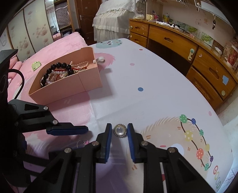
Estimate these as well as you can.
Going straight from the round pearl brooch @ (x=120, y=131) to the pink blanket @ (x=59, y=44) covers 143.8 centimeters.
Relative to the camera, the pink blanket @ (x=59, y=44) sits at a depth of 89.5 centimeters.
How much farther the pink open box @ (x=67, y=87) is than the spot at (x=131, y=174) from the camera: 5.9 centimeters.
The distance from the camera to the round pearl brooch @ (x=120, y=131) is 12.6 centimeters.
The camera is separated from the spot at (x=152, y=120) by 13.5 centimeters.
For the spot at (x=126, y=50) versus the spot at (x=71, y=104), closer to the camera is the spot at (x=71, y=104).
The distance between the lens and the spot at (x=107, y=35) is 118.5 centimeters.
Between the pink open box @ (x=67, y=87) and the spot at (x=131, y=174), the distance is 17.8 centimeters.
